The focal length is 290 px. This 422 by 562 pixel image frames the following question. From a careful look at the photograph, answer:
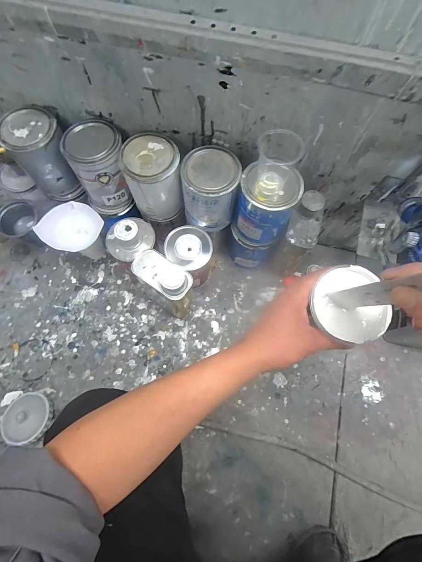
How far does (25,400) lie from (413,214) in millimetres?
792

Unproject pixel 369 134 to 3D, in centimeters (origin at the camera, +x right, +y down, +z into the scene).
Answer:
(24.3, -22.4, 43.7)

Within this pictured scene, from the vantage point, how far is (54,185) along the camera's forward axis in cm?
60.9

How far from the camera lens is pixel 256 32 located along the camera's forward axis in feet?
1.11

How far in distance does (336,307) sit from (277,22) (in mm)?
348

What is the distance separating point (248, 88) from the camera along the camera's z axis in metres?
0.42

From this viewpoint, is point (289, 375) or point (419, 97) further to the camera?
point (289, 375)

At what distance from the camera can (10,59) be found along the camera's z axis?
1.577 ft

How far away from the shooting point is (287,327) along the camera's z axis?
319mm

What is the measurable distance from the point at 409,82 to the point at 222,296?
1.667 feet

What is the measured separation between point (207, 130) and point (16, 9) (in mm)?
292

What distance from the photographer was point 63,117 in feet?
1.85

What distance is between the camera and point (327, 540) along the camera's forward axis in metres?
0.54

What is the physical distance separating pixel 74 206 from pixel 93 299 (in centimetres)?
22.1

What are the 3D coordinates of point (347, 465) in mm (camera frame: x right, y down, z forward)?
(287, 388, 600)

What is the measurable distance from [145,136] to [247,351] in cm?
43.0

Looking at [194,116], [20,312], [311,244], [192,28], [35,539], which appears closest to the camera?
[35,539]

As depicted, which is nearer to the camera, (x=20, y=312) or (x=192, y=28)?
(x=192, y=28)

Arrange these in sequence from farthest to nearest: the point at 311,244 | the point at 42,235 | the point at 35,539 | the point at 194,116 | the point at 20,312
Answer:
the point at 20,312 → the point at 42,235 → the point at 311,244 → the point at 194,116 → the point at 35,539

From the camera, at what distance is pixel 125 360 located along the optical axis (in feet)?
2.13

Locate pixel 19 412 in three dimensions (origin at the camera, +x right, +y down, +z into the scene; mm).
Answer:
(-391, 268, 583)

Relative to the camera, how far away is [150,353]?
2.161ft

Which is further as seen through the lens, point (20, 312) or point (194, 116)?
point (20, 312)
